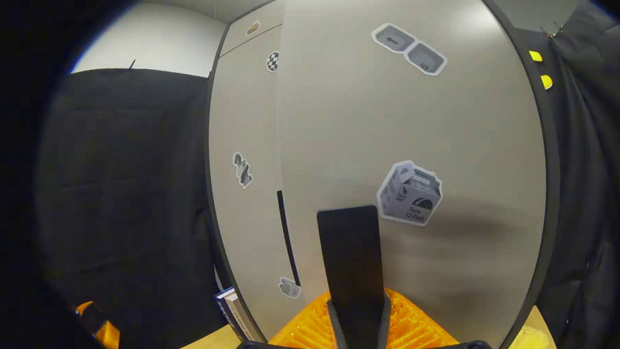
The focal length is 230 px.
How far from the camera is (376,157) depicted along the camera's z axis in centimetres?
14.8

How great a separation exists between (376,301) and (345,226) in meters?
0.056

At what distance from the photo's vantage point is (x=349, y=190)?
0.507ft

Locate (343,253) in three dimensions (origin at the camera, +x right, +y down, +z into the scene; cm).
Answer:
(1.7, 4.9, 11.4)

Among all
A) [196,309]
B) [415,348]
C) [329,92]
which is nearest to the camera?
[415,348]

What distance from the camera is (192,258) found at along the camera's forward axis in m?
0.917

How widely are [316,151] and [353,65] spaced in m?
0.085

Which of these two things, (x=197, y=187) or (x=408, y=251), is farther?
(x=197, y=187)

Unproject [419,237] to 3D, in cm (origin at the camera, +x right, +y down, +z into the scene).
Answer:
(7.4, 4.8, 13.2)

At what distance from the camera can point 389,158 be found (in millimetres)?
144

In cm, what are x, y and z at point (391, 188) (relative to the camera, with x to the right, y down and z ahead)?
(5.5, 1.0, 14.3)

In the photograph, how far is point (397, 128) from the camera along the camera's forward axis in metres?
0.142

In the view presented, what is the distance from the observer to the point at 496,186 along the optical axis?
0.109 meters

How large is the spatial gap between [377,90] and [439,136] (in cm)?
6.0

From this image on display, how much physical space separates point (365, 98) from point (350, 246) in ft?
0.386

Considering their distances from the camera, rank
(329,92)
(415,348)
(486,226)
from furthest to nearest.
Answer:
1. (329,92)
2. (486,226)
3. (415,348)

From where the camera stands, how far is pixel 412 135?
0.138 metres

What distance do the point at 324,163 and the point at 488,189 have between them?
4.71 inches

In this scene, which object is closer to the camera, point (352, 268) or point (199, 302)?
point (352, 268)

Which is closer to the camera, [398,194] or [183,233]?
[398,194]

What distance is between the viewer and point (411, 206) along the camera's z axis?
0.447 feet

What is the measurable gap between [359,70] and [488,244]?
17.6cm

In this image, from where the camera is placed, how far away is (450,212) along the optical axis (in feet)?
0.407
